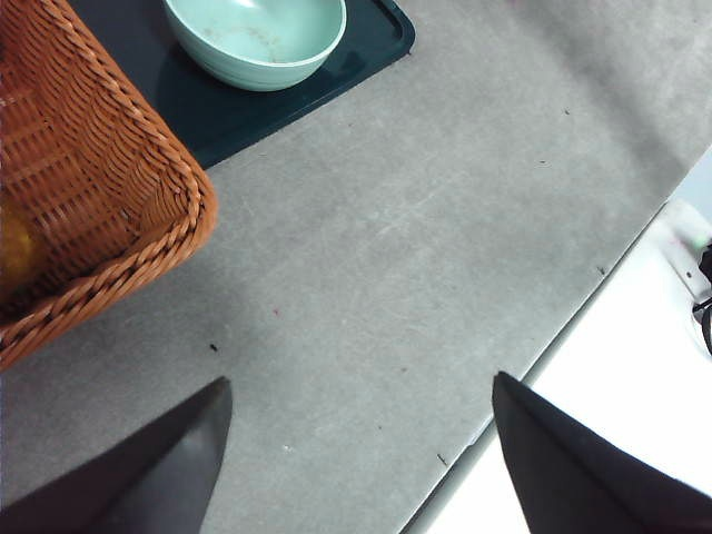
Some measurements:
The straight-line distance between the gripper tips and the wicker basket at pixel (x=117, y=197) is twenty-three centimetres.
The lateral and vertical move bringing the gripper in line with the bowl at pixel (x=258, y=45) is eight centimetres to the left and nine centimetres up.
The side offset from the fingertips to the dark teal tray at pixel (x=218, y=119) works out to ten centimetres to the left.
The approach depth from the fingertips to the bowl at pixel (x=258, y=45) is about thirty-one centimetres.
